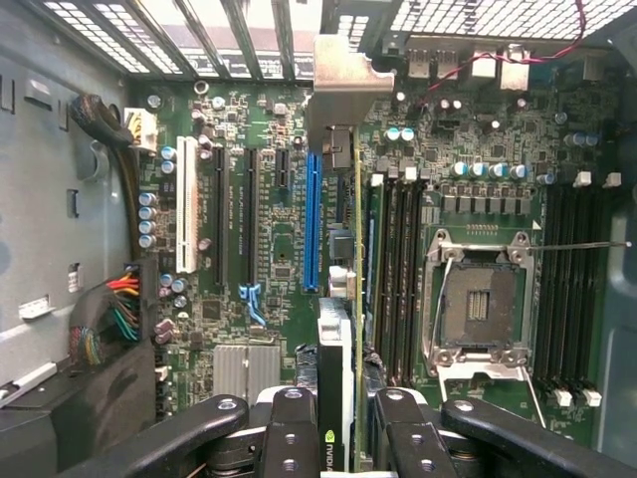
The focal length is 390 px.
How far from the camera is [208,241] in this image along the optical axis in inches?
10.16

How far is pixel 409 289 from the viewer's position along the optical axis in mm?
265

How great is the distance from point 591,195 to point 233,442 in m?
0.275

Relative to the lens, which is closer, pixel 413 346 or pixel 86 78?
pixel 86 78

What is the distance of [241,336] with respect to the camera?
26.7cm

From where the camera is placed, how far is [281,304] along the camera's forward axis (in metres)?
0.267

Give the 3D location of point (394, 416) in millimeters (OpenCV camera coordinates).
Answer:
(20, 45, 101)

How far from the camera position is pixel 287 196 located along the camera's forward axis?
0.262m

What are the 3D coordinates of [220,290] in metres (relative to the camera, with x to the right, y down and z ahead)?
(-0.066, 0.031, 0.265)

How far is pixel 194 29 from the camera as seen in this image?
0.595ft

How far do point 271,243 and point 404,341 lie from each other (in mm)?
113

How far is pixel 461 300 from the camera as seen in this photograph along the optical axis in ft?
0.879

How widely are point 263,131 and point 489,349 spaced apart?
0.214 m

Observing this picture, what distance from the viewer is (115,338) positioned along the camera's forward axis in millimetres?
224

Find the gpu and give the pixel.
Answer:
(334, 348)

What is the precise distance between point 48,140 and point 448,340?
259mm

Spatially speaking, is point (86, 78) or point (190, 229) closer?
point (86, 78)
